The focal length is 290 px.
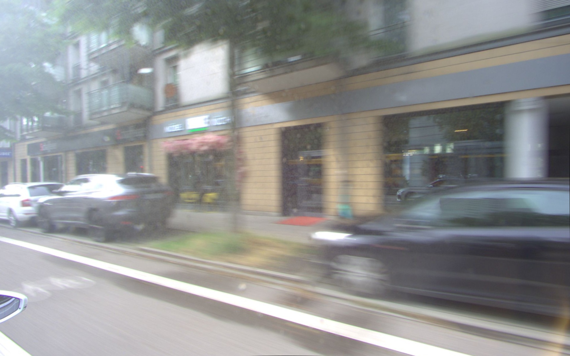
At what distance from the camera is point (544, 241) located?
283 centimetres

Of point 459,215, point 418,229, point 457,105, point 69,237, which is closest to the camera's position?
point 418,229

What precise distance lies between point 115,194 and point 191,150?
5856mm

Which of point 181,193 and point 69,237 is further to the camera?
point 181,193

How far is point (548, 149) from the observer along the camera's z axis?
40.9 feet

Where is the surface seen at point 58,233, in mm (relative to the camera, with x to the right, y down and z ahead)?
(-6497, 1378, 8365)

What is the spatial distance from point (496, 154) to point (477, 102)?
1419 millimetres

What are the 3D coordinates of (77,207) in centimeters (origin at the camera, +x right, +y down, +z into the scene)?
(-544, 62, 764)

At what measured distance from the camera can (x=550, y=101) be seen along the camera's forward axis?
22.0ft

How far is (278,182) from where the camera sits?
1013 centimetres

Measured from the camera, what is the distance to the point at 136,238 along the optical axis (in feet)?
24.6

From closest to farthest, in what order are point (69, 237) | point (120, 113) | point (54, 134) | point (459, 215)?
point (459, 215) < point (69, 237) < point (120, 113) < point (54, 134)

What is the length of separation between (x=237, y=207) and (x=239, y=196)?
21 centimetres

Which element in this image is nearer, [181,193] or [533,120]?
[533,120]

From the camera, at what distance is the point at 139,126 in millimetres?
14117

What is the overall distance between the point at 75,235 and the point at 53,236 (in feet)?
2.29

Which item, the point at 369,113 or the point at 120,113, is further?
the point at 120,113

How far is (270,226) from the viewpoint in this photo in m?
8.30

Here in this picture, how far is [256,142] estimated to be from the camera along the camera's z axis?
10.5 metres

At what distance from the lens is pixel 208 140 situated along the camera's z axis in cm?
1167

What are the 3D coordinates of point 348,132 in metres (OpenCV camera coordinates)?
(1.89, -1.47, 8.71)

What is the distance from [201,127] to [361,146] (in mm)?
6729

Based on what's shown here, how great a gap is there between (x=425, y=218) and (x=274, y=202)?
22.7 feet
